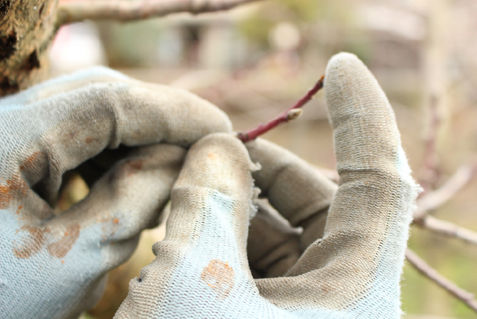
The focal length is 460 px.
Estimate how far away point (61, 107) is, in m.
0.171
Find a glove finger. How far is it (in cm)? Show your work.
Pixel: (357, 207)
Edges: (344, 309), (363, 64)
Span in the image = √((363 − 344)² + (309 − 64)²) = 246 px
Real span ≈ 8.5 cm
Depth = focal length × real span ÷ span in the image = 460 × 8.5 ÷ 246 = 15.9 cm
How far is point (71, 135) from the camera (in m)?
0.172
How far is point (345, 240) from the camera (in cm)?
15.8
